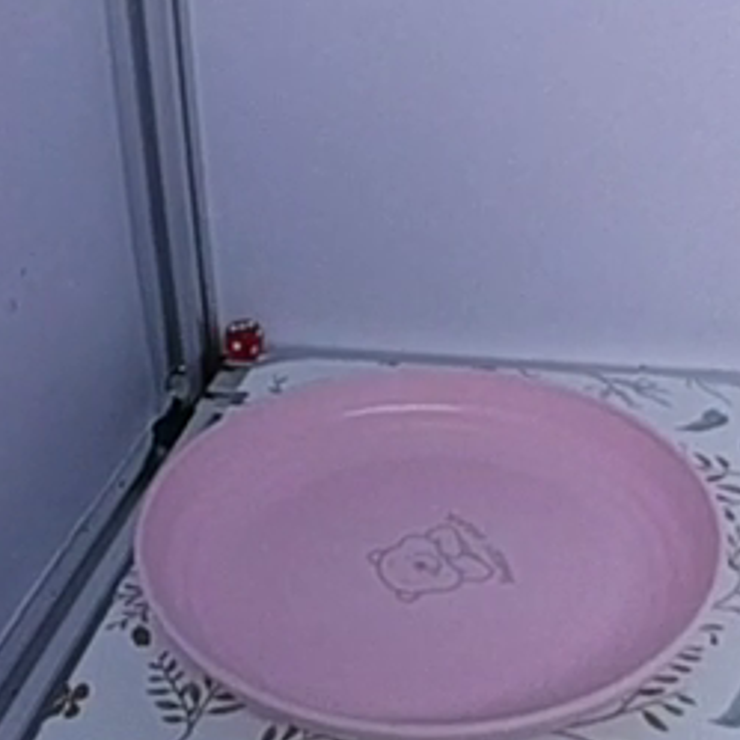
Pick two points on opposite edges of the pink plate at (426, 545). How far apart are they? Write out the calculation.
True size ≈ 19.2 cm
Edge pixels: (138, 558), (720, 558)
Size in pixels = 720 − 138 = 582 px
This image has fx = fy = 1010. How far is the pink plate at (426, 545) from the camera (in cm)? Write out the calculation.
Distance = focal length × true size ÷ size in pixels = 1010 × 19.2 ÷ 582 = 33.3 cm
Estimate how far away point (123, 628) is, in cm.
33.5
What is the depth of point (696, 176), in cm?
45.4
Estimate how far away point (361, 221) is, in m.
0.508
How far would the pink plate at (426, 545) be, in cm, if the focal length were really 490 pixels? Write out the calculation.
Distance = focal length × true size ÷ size in pixels = 490 × 19.2 ÷ 582 = 16.2 cm
